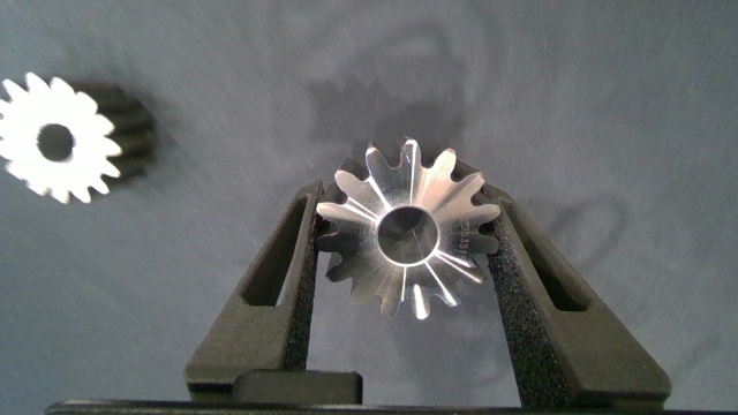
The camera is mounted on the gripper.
**depth from camera for the spot at x=622, y=46
Report lengths in m. Format: JSON**
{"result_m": 0.143}

**How much distance separates the camera from the smaller gear at x=58, y=138? Report lengths in m. Format: JSON**
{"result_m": 0.136}

**Please tell me the depth of the spot at x=389, y=58 as seen from the camera. Report lengths in m. Format: JSON**
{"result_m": 0.144}

**If you measured straight from the spot at x=102, y=42 to the smaller gear at x=58, y=138 with a ruler, what would you get? Report lengths in m. Format: JSON**
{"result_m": 0.041}

**Let me know the depth of the spot at x=408, y=83. Report lengths in m. Format: JSON**
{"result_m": 0.146}

**The spot at x=724, y=153 is less than 0.1 metres from camera, true? Format: JSON**
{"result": false}

**For my depth test, please say which of the spot at x=512, y=329 and the spot at x=102, y=42 is the farther object. Format: JSON**
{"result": "spot at x=102, y=42"}

